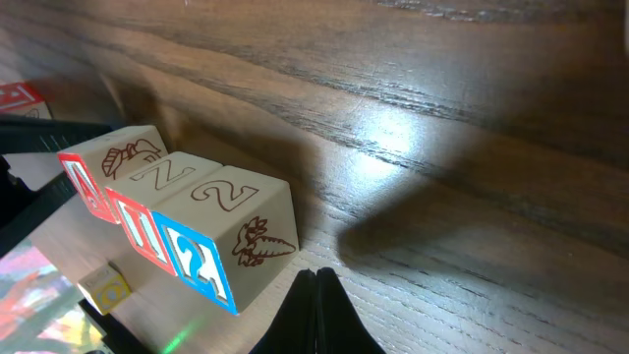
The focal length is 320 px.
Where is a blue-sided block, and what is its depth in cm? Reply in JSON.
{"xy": [191, 247], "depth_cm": 8.7}
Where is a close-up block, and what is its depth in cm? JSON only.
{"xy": [99, 160], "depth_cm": 11.5}
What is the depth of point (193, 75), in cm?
9.8
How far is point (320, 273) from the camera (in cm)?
8.8
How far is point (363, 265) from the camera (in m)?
0.094
